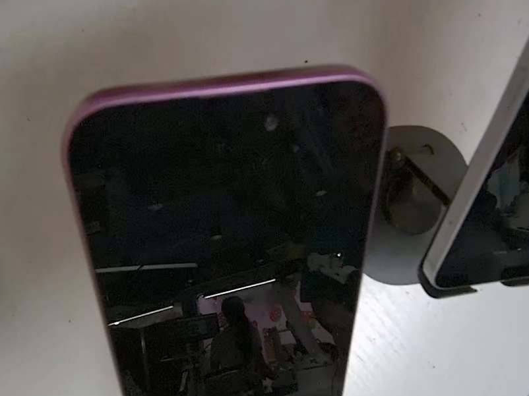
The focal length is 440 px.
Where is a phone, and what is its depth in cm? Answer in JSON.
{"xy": [221, 175], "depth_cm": 9.8}
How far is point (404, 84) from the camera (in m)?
0.248
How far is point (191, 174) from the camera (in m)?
0.096
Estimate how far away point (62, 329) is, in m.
0.215
